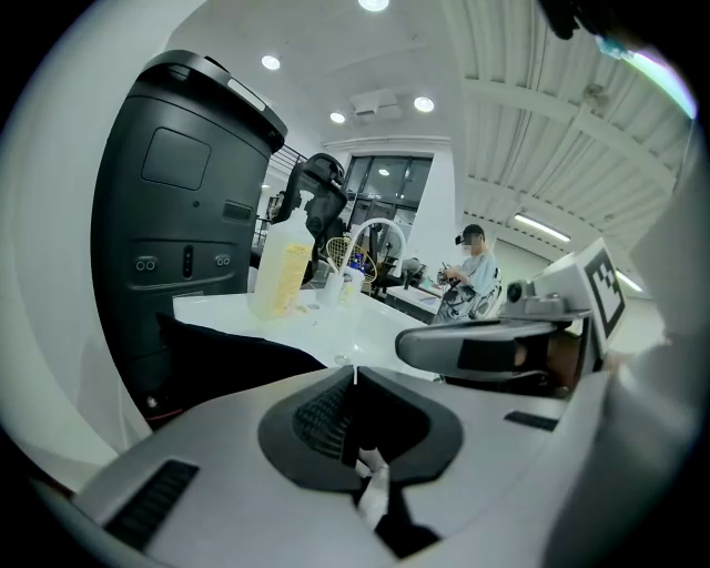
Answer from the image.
In this image, the depth of the point at (460, 210) is roughly 11.4 ft.
Given the point at (296, 132) and the point at (347, 166), the farther one from the lens is the point at (347, 166).
Of the two, the point at (433, 217) and the point at (331, 213), the farther is the point at (433, 217).
The point at (437, 209) is at a depth of 13.2 ft.
The camera sees the point at (382, 244) at a depth of 17.2 ft.
The point at (433, 217) and the point at (382, 244) are 5.8 ft apart.
The vector from the point at (460, 210) to the point at (347, 166) has a length of 15.2 ft.
